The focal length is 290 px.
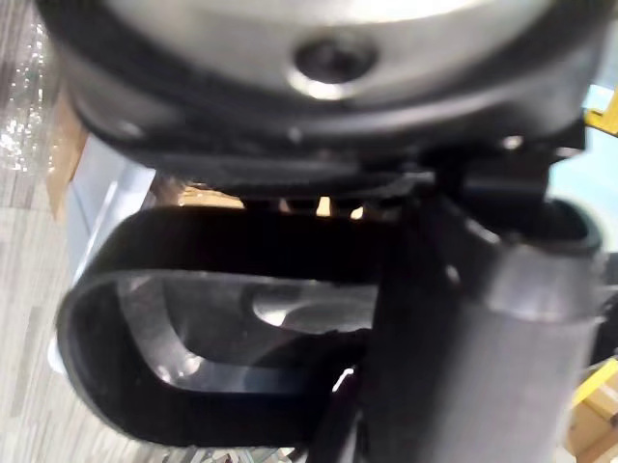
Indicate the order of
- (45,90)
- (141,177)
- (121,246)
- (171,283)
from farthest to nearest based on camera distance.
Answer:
(45,90) → (141,177) → (171,283) → (121,246)

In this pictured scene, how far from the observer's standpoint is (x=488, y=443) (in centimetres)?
5.0

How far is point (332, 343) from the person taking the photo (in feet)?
0.558

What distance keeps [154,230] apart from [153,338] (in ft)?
0.287

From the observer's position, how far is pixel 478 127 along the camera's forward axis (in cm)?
4.5

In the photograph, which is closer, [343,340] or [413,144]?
[413,144]

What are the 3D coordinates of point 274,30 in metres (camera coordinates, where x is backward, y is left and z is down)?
(-0.040, 0.007, -0.030)

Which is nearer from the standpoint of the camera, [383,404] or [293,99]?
[293,99]

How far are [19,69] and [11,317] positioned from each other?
2.275ft

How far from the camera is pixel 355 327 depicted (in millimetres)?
154

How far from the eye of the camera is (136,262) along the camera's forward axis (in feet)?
0.267

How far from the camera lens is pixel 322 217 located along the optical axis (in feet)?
0.302

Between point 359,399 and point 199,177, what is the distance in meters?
0.081

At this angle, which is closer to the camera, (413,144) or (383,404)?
(413,144)

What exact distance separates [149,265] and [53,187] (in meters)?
0.666

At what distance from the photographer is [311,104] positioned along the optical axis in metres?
0.044

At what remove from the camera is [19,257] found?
0.734 m

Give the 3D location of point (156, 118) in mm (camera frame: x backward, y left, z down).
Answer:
(-47, 27, -22)

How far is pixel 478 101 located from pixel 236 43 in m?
0.036

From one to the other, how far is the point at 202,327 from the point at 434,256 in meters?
0.142

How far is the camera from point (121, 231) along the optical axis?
91mm

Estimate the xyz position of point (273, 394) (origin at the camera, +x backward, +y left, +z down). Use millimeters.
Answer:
(-181, 30, 90)

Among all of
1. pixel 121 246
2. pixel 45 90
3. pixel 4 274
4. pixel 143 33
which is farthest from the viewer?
pixel 4 274
